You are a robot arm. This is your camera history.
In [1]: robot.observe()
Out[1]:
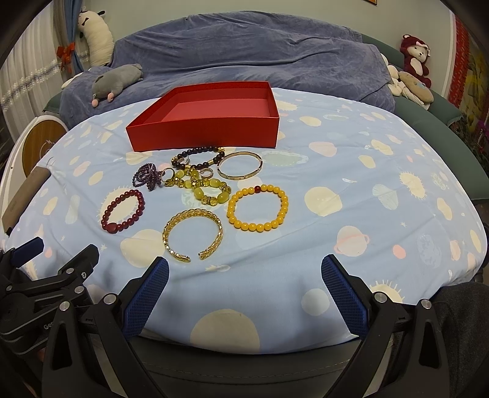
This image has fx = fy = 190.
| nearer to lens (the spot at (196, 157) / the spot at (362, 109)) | The spot at (196, 157). |
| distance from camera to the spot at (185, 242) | 17.3 cm. |
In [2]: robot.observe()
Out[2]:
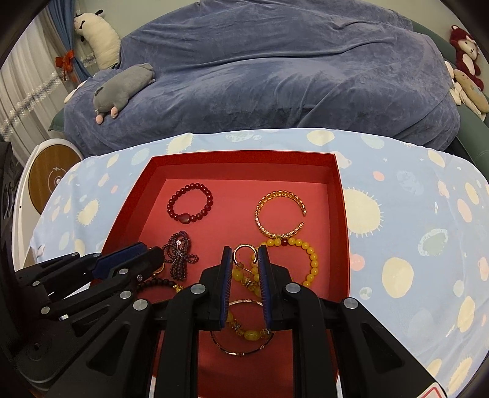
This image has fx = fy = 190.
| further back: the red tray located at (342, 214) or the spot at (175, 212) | The spot at (175, 212). |
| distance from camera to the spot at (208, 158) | 23.0 cm. |
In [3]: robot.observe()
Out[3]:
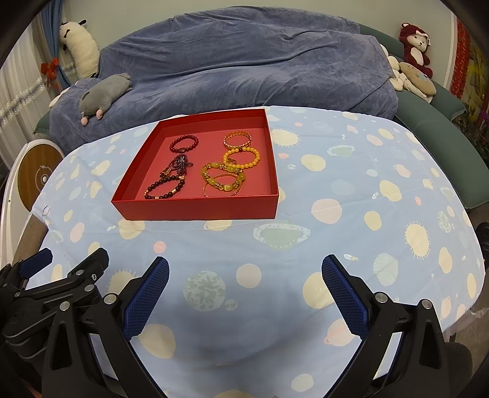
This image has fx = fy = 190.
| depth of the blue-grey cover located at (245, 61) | 94.8 cm. |
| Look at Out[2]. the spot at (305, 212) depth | 20.2 cm. |
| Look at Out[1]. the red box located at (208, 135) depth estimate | 25.9 cm. |
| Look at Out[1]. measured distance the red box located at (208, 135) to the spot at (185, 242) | 16.3 cm. |
